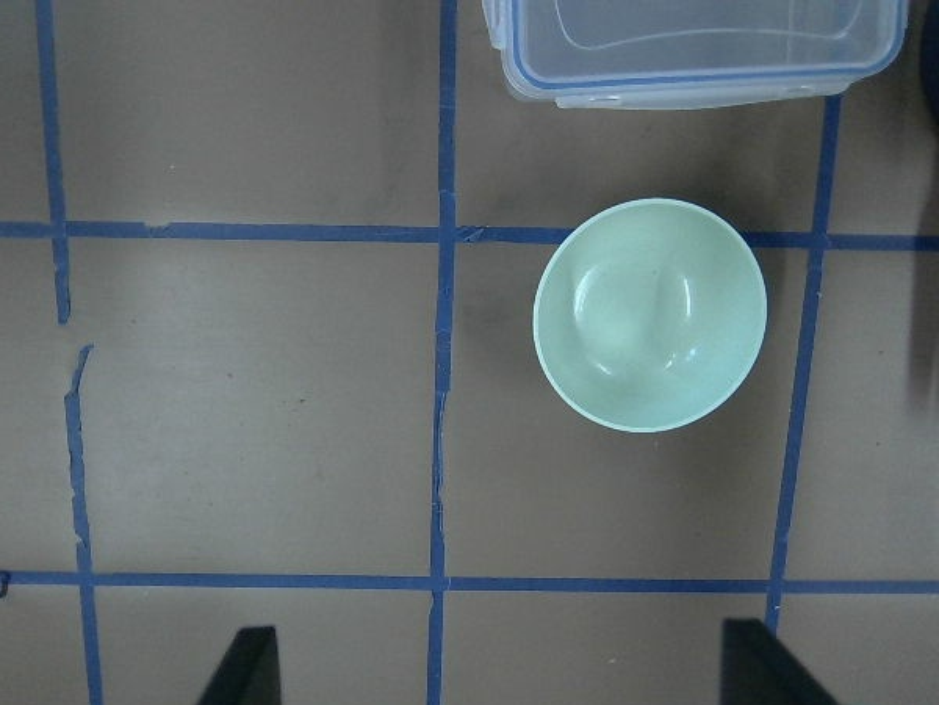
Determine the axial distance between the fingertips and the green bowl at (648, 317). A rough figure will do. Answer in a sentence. The along-axis distance from the fingertips to the green bowl at (648, 317) works out to 32 cm.
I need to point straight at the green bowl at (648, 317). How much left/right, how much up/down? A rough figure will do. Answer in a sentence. The end effector points straight at the green bowl at (648, 317) after shifting 12 cm right and 6 cm up.
